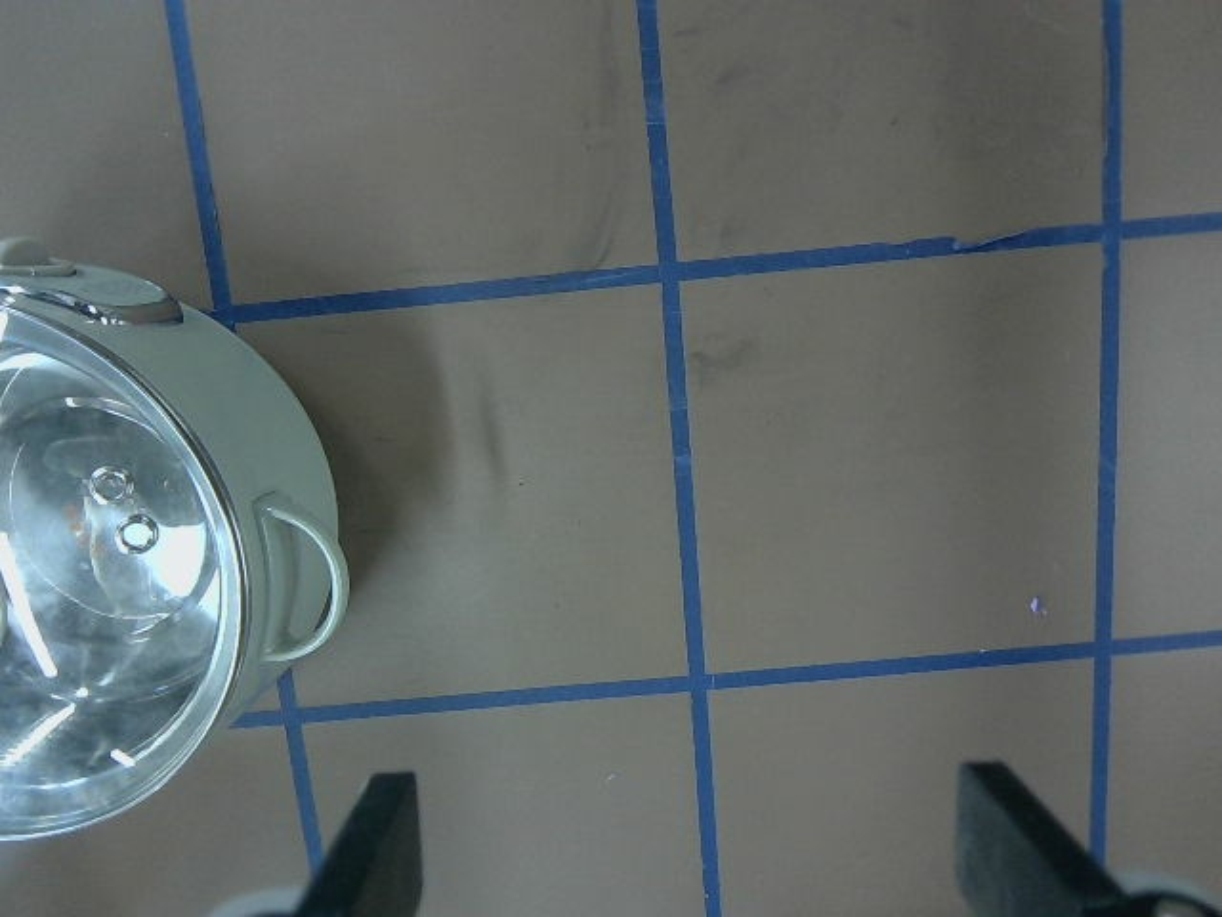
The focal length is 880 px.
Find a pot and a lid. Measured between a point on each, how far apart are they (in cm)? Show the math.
Pot: pixel (172, 558), depth ≈ 45.7 cm
Lid: pixel (121, 583), depth ≈ 44.9 cm
Difference in the image plane ≈ 2.6 cm
Depth difference = 45.7 − 44.9 = 0.8 cm
Distance = √(difference in the image plane² + depth difference²) = √(2.6² + 0.8²) = 2.7 cm
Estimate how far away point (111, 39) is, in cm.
45.3
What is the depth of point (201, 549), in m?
0.458
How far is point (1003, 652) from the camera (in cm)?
51.8
